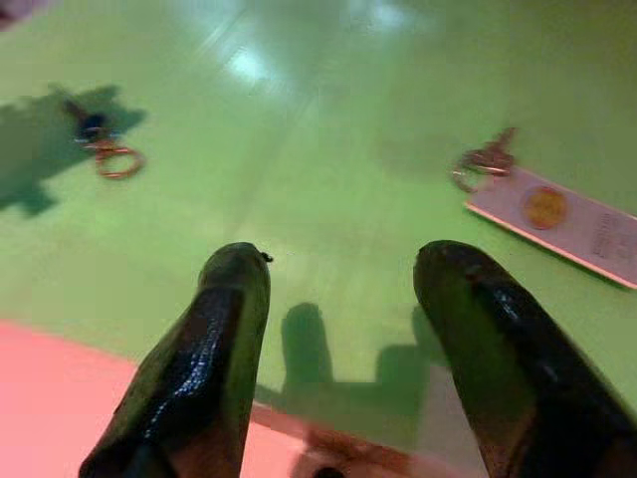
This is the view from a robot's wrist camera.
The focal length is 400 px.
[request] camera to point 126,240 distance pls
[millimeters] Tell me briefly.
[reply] Point 126,240 has a depth from the camera of 181 millimeters.
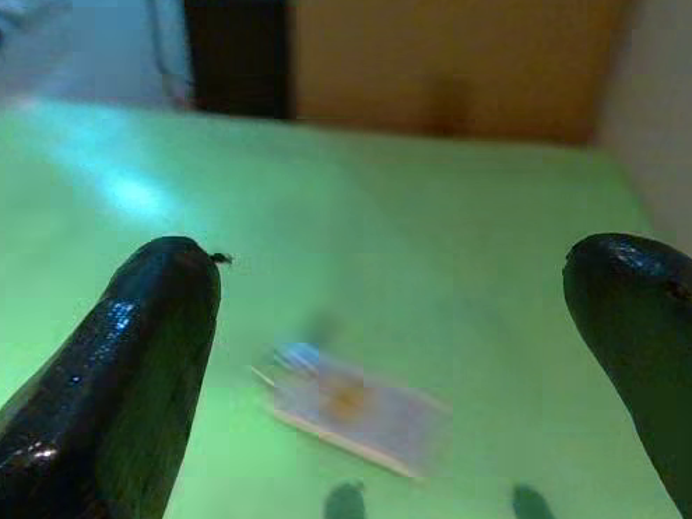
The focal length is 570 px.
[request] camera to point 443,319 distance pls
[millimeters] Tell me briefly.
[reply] Point 443,319 has a depth from the camera of 350 millimeters.
